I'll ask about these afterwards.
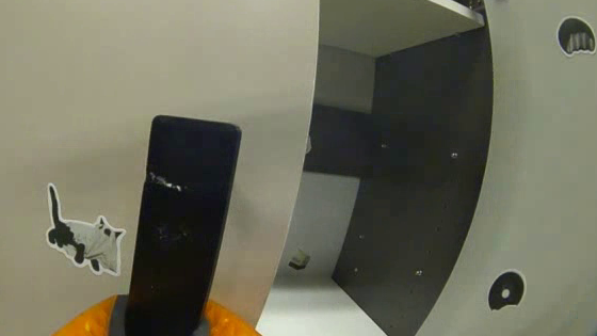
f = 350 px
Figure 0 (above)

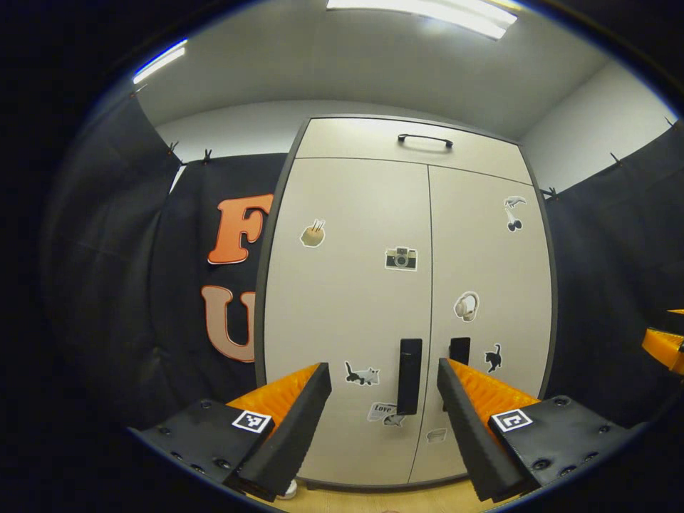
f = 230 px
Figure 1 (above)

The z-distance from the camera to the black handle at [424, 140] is 42.0cm.
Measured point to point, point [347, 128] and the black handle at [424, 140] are 17.8cm apart.
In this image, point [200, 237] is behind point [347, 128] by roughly 40.0cm.
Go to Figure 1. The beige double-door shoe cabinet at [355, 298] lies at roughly 33.5cm from the camera.
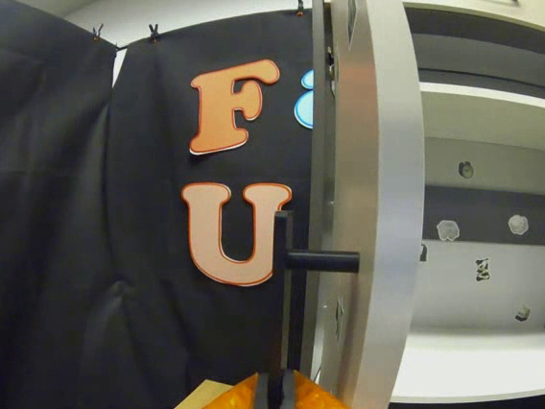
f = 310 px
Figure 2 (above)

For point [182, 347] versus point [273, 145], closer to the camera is point [273, 145].
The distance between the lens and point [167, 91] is 50.5cm.
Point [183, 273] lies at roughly 50.6cm from the camera.
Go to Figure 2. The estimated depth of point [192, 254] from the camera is 49.7cm.
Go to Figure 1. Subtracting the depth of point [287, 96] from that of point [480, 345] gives -141.6cm.
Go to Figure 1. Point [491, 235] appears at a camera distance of 33.9cm.
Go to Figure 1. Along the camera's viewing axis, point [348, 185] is 39.3cm out.
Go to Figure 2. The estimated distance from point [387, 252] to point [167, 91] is 54.1cm.
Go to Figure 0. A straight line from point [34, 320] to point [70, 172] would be 10.1cm long.
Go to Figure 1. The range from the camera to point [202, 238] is 84.5cm.
